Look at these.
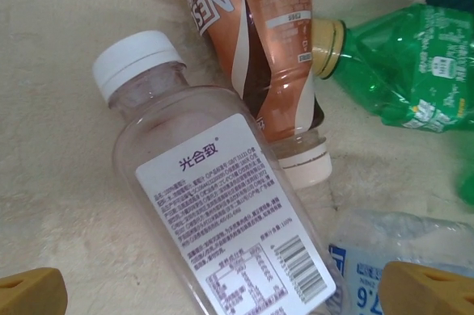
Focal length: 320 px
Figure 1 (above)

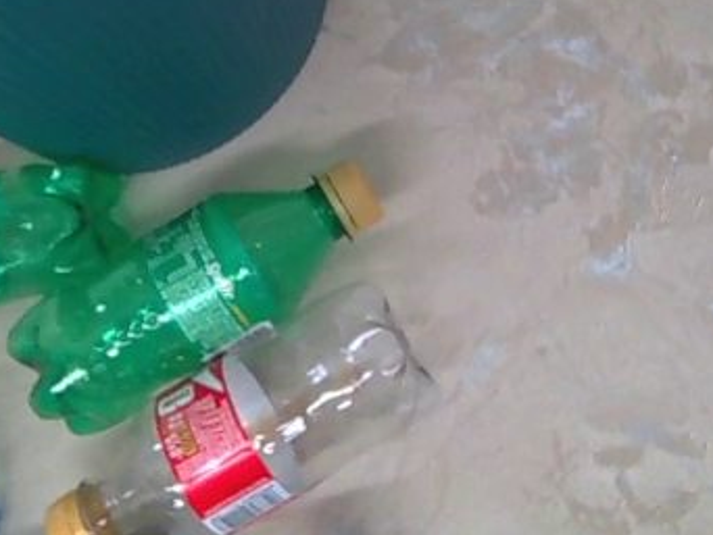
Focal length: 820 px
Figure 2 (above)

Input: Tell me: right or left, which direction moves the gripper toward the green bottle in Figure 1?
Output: right
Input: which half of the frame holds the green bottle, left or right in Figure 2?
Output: left
